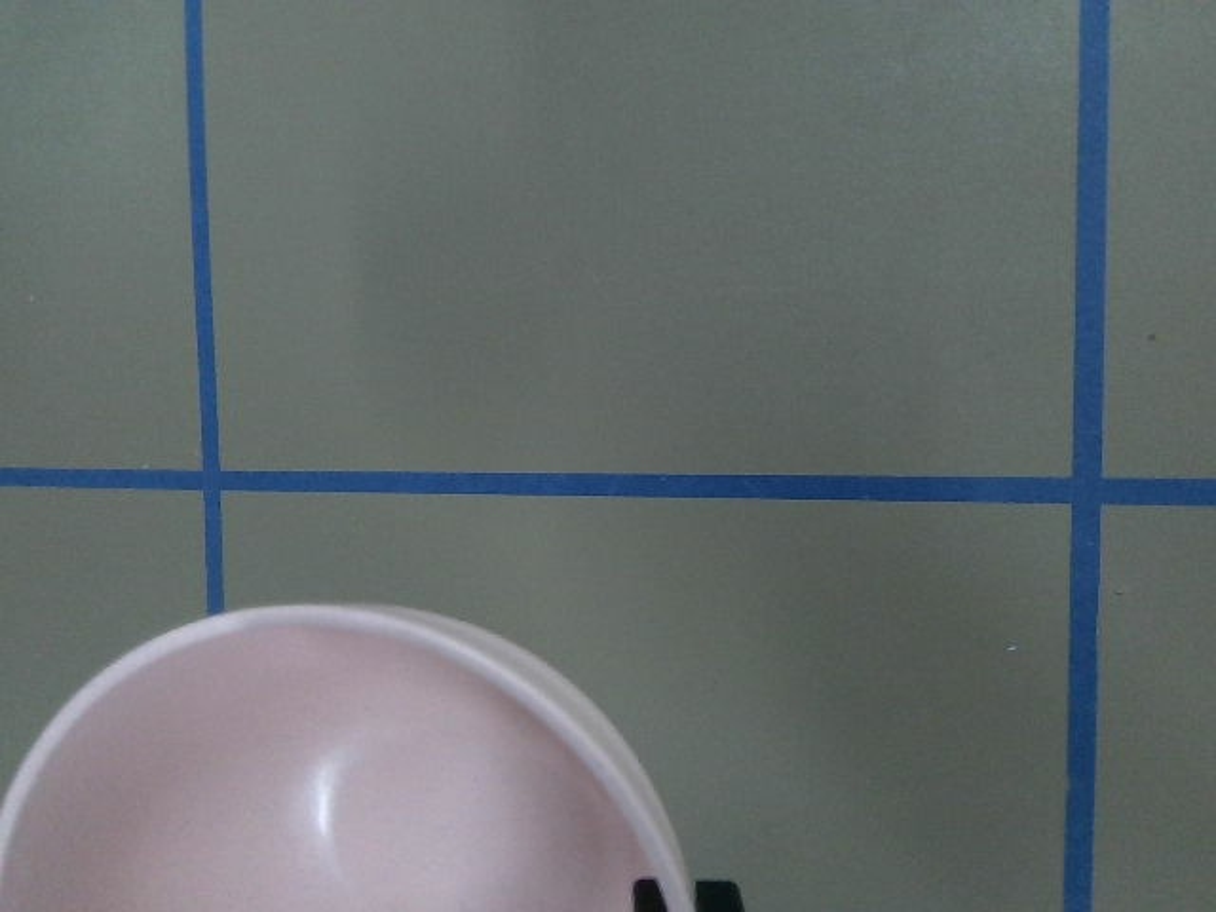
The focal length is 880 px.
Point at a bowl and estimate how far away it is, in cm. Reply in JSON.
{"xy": [301, 759], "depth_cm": 20.0}
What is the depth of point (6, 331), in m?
0.47
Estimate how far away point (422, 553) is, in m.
0.41
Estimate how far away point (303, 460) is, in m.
0.42
